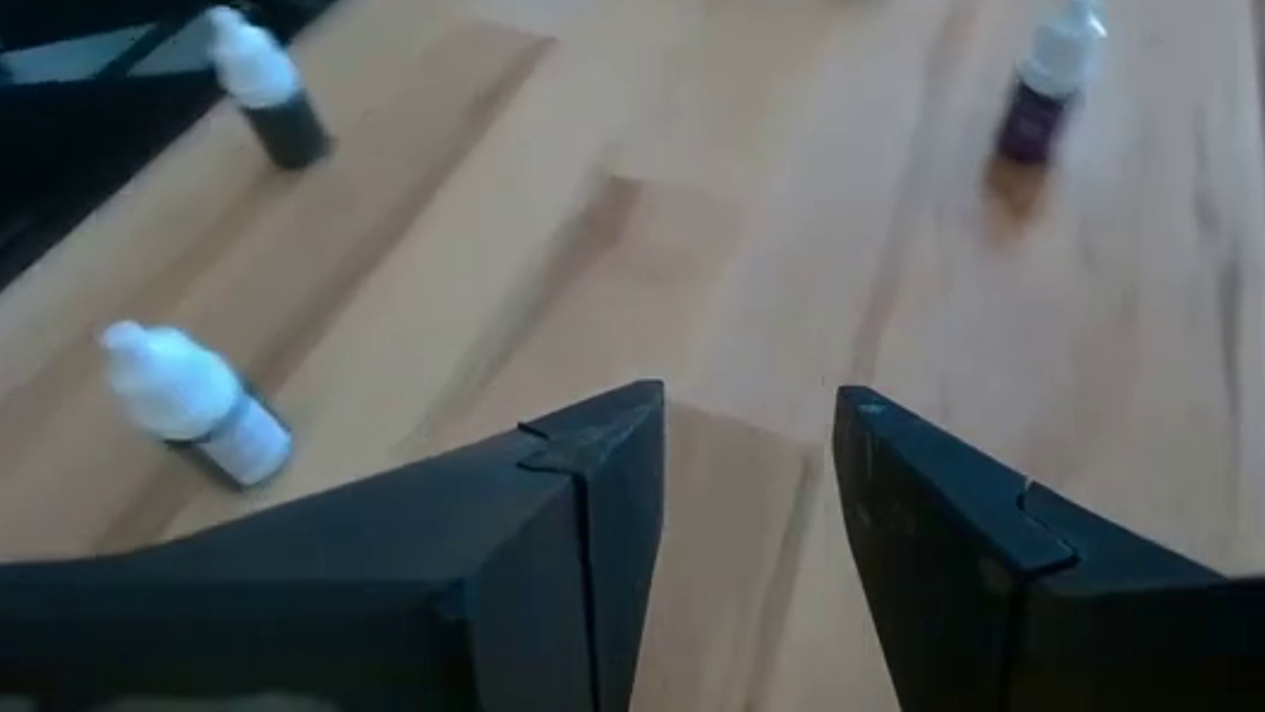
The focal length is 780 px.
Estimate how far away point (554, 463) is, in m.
0.071
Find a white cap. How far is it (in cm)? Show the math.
Pixel: (257, 75)
Endpoints: (221, 81), (268, 34)
Span in pixels = √((268 - 221)² + (81 - 34)²) = 66 px
Actual span ≈ 1.8 cm
Distance from the camera = focal length × actual span / span in pixels = 780 × 1.8 / 66 = 21.3 cm
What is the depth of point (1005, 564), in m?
0.061
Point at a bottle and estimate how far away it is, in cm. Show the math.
Pixel: (188, 401)
Endpoints: (166, 441), (219, 356)
Span in pixels = √((219 - 166)² + (441 - 356)²) = 100 px
Actual span ≈ 1.9 cm
Distance from the camera = focal length × actual span / span in pixels = 780 × 1.9 / 100 = 14.8 cm
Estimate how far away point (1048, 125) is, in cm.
21.3
